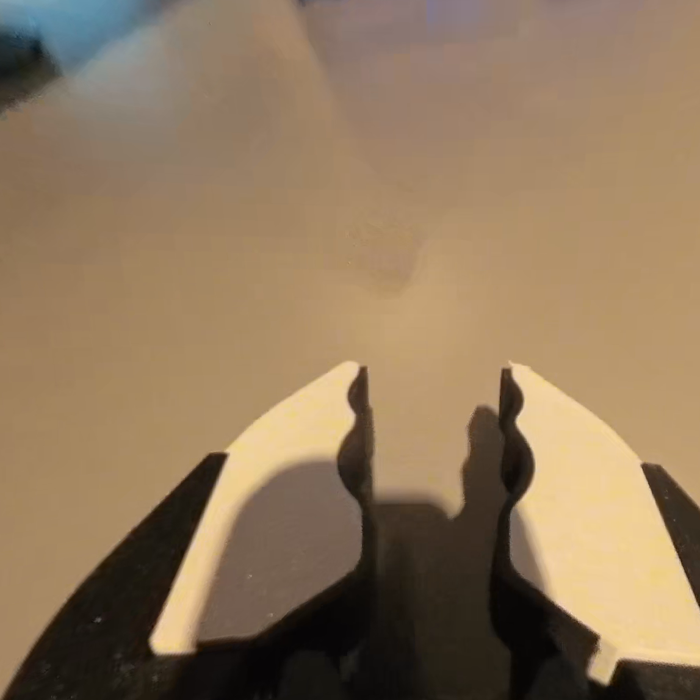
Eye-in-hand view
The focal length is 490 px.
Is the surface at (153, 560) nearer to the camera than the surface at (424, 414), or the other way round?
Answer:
surface at (153, 560)
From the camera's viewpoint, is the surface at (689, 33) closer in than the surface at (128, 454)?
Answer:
Nope.
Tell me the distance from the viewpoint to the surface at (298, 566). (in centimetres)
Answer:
7.0
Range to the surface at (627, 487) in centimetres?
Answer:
7.5
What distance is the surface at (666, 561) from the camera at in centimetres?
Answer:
6.1
